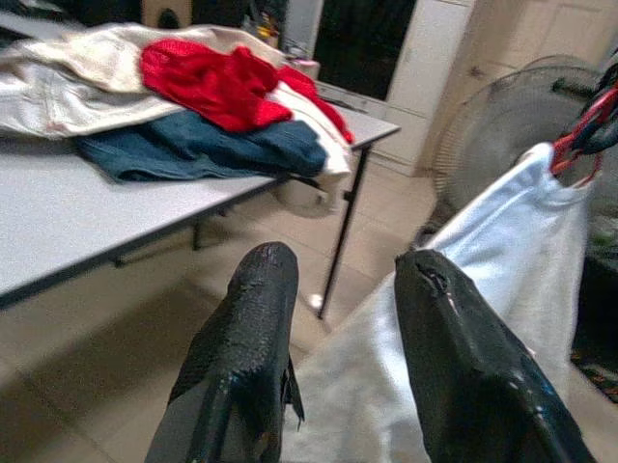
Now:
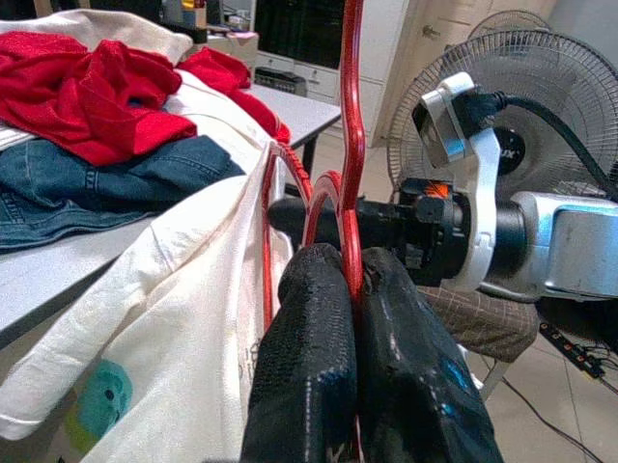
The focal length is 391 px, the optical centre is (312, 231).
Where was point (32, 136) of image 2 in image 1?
[184, 108]
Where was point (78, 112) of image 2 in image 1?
[218, 93]
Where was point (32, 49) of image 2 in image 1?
[180, 51]
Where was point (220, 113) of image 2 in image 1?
[306, 110]
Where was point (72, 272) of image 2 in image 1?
[212, 198]
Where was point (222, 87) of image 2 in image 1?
[305, 93]
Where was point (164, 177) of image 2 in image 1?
[274, 144]
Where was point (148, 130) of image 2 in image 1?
[263, 111]
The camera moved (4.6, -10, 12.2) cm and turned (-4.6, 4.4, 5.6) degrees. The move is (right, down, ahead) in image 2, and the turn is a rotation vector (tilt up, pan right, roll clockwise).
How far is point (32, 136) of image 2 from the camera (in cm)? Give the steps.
Match in image 1: (184, 108)
Lens distortion: small
Corrected for the turn = (184, 108) rotated by (4.6, -4.4, -5.6) degrees = (132, 84)
Parallax in x = 132 − 32 = 100 px
Pixels from centre = 132 − 312 = -180 px
Depth = (focal length × move right − pixels from centre × move ahead) ÷ parallax = (391 × 4.6 − (-180) × 12.2) ÷ 100 = (1798.6 − (-2196)) ÷ 100 = 3994.6 ÷ 100 = 39.9 cm
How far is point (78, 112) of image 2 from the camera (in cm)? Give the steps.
Match in image 1: (218, 93)
Lens distortion: small
Corrected for the turn = (218, 93) rotated by (4.6, -4.4, -5.6) degrees = (167, 65)
Parallax in x = 167 − 78 = 89 px
Pixels from centre = 167 − 312 = -145 px
Depth = (focal length × move right − pixels from centre × move ahead) ÷ parallax = (391 × 4.6 − (-145) × 12.2) ÷ 89 = (1798.6 − (-1769)) ÷ 89 = 3567.6 ÷ 89 = 40.1 cm
